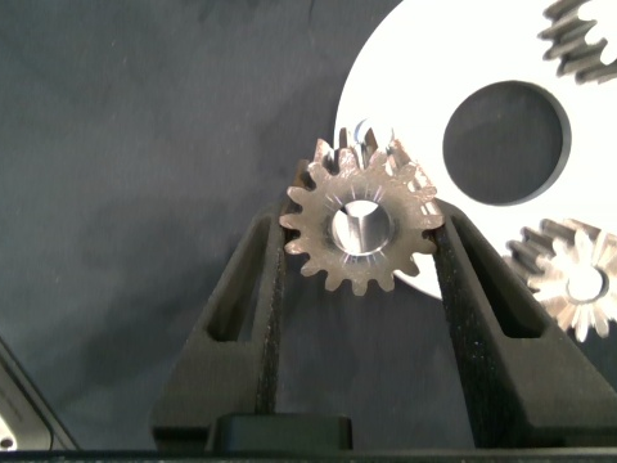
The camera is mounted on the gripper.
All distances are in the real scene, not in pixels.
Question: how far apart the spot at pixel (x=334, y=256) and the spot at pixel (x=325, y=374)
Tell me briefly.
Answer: About 4.4 inches, straight-line.

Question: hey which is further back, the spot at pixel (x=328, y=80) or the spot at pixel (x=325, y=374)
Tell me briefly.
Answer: The spot at pixel (x=325, y=374) is the more distant one.

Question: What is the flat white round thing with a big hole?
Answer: A white disc or plate

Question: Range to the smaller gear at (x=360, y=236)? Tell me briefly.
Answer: 4.4 inches from the camera.

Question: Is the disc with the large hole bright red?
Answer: No, it's white.

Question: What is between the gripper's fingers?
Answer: It is a metal gear with a hole through its center.

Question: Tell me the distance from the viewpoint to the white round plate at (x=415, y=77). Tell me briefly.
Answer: Roughly 6.3 inches.

